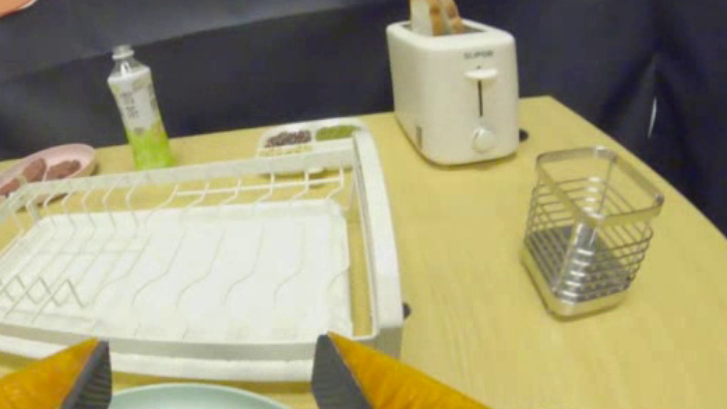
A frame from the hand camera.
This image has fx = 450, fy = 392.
<question>I want to know how far the dish rack at (163, 271) is from the bottle at (138, 106). In inches, please.</question>
<answer>Around 11.2 inches.</answer>
<question>I want to know how far the table at (498, 328) is from the toaster at (455, 88). In inches, please.</question>
<answer>Around 11.6 inches.</answer>
<question>I want to know how far the point at (14, 228) is from the point at (242, 74). In inches, please.</question>
<answer>Around 18.7 inches.</answer>
